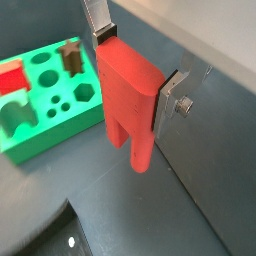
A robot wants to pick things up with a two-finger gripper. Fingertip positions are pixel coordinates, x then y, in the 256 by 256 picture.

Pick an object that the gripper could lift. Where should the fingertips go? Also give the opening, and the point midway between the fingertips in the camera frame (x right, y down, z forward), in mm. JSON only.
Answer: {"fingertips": [[57, 65], [86, 58]], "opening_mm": 74, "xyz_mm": [-134, -128, 398]}

